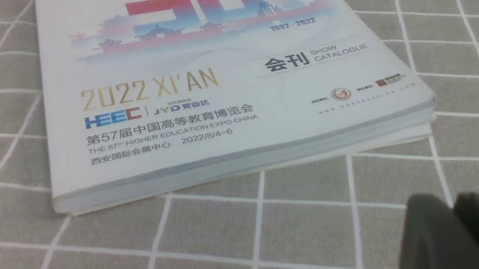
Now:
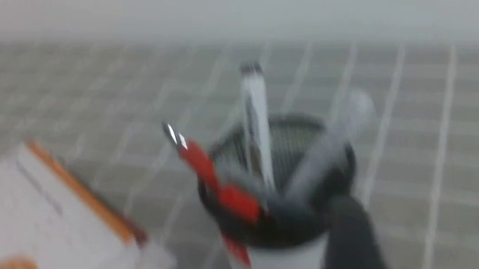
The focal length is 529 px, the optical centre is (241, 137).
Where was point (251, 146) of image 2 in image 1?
out of view
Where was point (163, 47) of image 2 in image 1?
out of view
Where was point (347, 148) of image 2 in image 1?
out of view
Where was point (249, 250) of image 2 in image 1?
out of view
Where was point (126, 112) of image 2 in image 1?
out of view
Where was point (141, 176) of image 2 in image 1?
out of view
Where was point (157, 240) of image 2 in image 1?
out of view
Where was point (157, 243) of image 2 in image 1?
out of view
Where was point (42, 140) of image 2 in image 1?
out of view
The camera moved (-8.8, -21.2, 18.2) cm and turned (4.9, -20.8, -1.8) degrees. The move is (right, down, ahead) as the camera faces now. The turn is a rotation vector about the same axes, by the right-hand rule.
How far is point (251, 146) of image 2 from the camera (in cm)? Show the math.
Same point in image 1: out of view, so can't triangulate
Depth: about 31.7 cm
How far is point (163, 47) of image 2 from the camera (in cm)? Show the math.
Same point in image 1: out of view, so can't triangulate
Depth: about 68.1 cm
